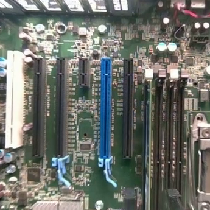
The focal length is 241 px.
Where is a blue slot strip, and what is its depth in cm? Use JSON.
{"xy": [105, 108], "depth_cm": 21.9}
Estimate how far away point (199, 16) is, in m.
0.216
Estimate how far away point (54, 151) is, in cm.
22.4
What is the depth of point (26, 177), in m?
0.223
